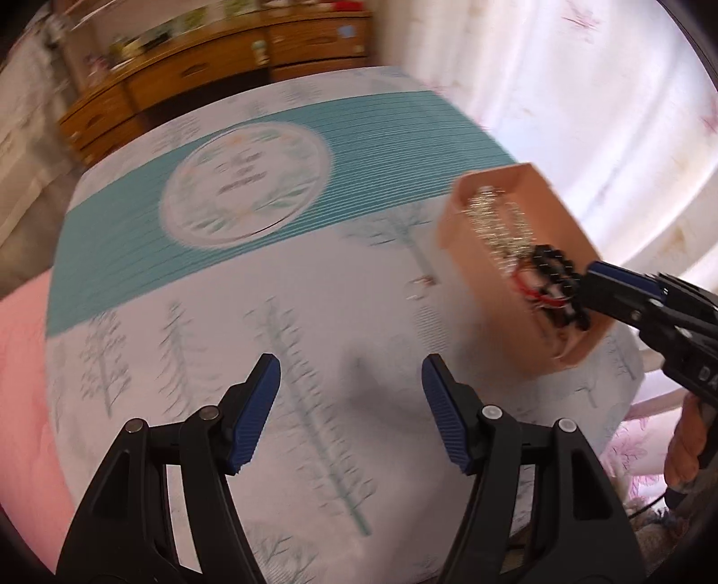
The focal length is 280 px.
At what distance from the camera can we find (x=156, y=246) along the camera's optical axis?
0.229 meters

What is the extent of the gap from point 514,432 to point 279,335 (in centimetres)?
16.6

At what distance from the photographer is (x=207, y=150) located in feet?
0.968

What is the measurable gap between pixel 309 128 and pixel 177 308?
0.854 ft

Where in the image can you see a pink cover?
[23, 369]

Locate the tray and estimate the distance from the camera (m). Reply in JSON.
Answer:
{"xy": [494, 279], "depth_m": 0.180}

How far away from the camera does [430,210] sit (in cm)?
24.9

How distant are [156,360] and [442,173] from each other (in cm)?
33.2

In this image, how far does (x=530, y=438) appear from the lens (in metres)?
0.062

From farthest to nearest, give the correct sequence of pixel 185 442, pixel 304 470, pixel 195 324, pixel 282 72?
pixel 282 72 → pixel 195 324 → pixel 304 470 → pixel 185 442

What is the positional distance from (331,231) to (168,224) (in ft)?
0.577

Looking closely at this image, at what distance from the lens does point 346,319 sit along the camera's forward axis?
201mm

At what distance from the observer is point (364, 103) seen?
0.345 meters

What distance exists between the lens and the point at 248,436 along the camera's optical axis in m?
0.075

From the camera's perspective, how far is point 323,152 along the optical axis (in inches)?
11.23

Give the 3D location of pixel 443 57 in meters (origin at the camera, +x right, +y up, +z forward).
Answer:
(0.223, 0.548, 0.479)

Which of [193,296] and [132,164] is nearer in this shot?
[193,296]

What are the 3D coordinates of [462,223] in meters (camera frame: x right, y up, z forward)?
(0.083, 0.044, 0.192)

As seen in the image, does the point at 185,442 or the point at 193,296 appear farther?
the point at 193,296
